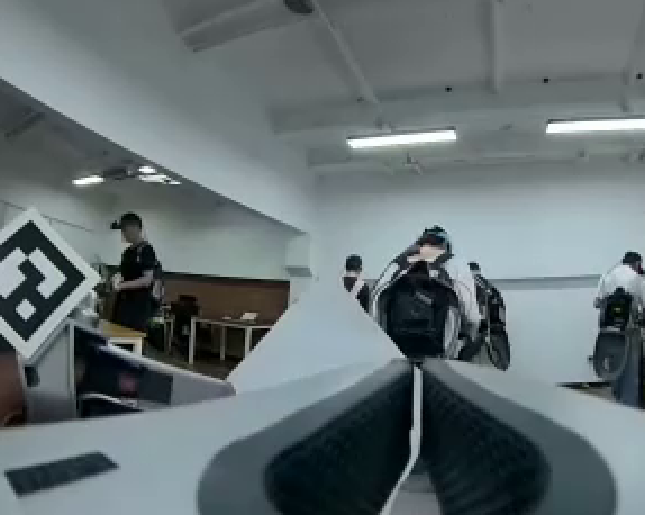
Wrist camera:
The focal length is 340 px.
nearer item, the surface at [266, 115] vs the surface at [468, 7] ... surface at [468, 7]
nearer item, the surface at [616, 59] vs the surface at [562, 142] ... surface at [616, 59]
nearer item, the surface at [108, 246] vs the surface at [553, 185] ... surface at [553, 185]
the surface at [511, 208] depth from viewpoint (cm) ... 400
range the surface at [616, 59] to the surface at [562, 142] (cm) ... 139
